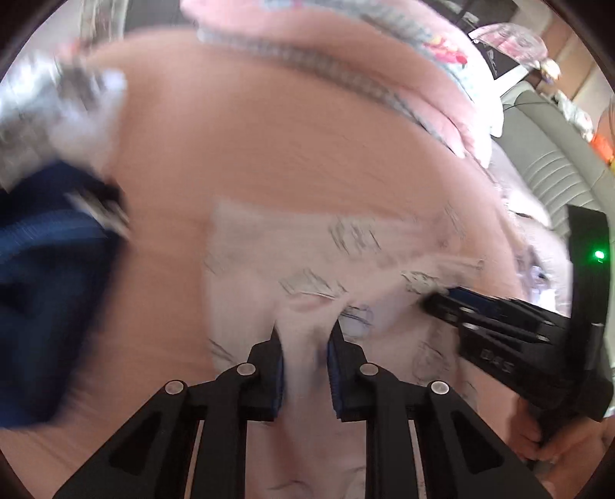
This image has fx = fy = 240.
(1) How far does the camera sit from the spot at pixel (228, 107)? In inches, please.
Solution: 9.2 in.
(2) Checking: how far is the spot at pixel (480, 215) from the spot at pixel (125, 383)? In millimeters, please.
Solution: 511 mm.
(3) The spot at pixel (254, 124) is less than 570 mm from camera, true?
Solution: Yes.
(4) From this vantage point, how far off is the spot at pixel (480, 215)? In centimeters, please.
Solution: 34.1 cm.
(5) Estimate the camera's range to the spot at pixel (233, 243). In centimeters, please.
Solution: 15.1 cm.
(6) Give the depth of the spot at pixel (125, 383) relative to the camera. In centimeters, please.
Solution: 8.7 cm.
